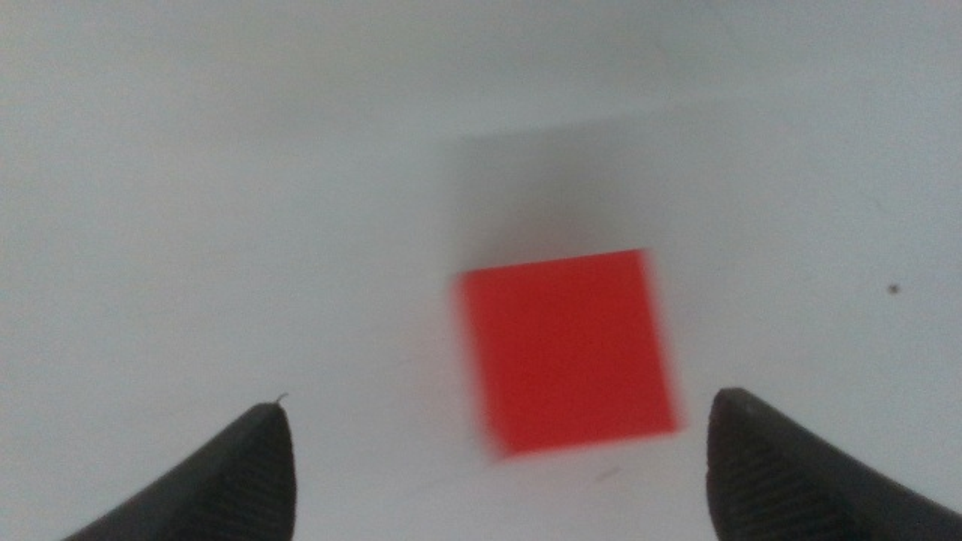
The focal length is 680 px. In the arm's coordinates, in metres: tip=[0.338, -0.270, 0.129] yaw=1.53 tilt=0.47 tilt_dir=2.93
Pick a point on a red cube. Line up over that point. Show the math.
Red cube: pixel (567, 349)
Spot straight below the gripper: (481, 399)
Error right in the image ≈ 0.025 m
Error up in the image ≈ 0.012 m
Image right, in the arm's axes = (cos(yaw), sin(yaw)) = (cos(1.53), sin(1.53)) = (0.041, 0.999)
Image up, in the arm's axes = (-sin(yaw), cos(yaw)) = (-0.999, 0.041)
Move = error right * image right + error up * image up = 0.025 * (0.041, 0.999) + 0.012 * (-0.999, 0.041) = (-0.011, 0.025) m
Target = tip + move = (0.338, -0.270) + (-0.011, 0.025) = (0.327, -0.245) m
Distance to move = sqrt((-0.011)^2 + 0.025^2) = 0.027 m
Lined up to begin with (within 0.02 m)? 0.027 >= 0.02, so no
